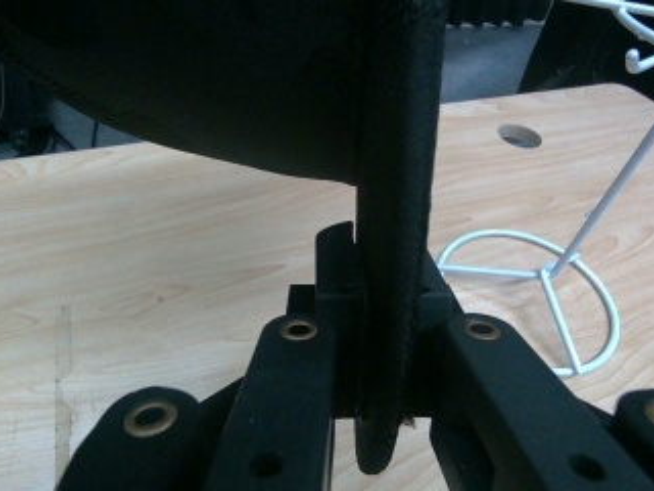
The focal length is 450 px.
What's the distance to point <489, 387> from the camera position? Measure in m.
0.061 m.
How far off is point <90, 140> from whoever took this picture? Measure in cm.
138.8 cm.
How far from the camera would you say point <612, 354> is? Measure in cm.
31.1 cm.
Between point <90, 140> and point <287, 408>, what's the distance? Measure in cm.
156.3 cm.
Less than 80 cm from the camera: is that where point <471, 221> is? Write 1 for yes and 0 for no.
1
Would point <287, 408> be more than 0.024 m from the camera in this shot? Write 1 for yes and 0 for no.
1
